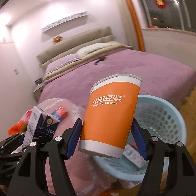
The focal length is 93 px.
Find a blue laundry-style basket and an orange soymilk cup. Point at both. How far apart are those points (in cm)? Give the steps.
Blue laundry-style basket: at (164, 120), depth ≈ 27.2 cm
Orange soymilk cup: at (112, 114), depth ≈ 10.9 cm
Gap in the image plane ≈ 20.4 cm
Depth gap = 27.2 - 10.9 = 16.3 cm
Total distance = √(gap in the image plane² + depth gap²) = √(20.4² + 16.3²) = 26.1 cm
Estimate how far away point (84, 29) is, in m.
1.766
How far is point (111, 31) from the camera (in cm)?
200.6
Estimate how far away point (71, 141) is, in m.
0.080
